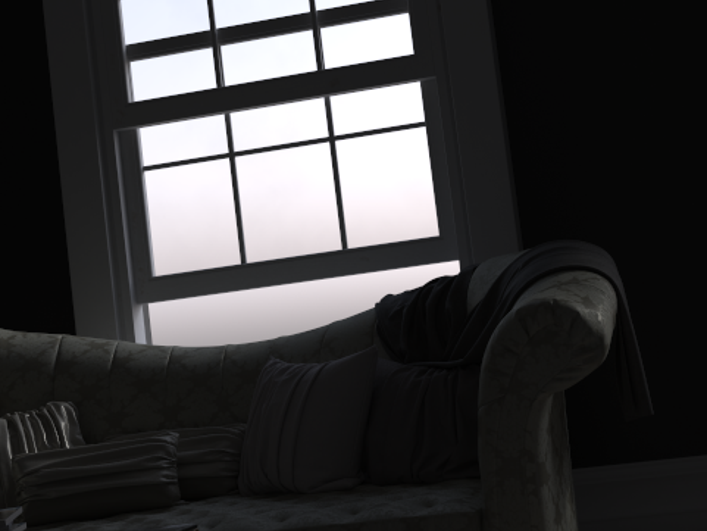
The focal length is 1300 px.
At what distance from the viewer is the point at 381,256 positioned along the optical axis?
5.15m

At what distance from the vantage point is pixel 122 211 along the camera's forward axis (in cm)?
540

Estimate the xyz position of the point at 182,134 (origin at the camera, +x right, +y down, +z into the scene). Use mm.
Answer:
(-699, -540, 5425)

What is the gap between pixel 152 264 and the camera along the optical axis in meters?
5.42

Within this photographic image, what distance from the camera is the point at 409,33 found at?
202 inches

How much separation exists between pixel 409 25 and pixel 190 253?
1289 millimetres

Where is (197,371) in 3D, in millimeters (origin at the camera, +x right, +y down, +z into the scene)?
(-552, 376, 4711)

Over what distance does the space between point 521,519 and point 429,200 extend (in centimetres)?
201

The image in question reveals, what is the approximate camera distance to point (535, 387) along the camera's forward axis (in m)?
3.35

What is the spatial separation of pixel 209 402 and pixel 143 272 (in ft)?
3.19

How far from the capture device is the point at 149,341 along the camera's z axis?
5798 mm

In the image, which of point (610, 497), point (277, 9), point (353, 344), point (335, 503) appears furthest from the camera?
point (277, 9)

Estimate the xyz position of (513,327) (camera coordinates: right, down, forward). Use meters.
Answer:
(0.42, 0.16, 3.37)

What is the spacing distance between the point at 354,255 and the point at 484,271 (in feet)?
3.27

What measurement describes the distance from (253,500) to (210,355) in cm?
85

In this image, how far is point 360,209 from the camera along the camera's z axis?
521 centimetres

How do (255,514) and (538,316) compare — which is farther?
(255,514)

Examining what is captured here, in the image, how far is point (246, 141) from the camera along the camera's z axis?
535cm

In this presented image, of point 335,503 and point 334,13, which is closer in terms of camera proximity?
point 335,503

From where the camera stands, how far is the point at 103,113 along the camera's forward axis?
17.8 ft

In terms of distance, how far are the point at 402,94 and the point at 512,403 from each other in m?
2.10

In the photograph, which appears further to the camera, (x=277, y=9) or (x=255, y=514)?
(x=277, y=9)

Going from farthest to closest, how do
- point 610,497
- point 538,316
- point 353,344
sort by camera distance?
point 610,497
point 353,344
point 538,316
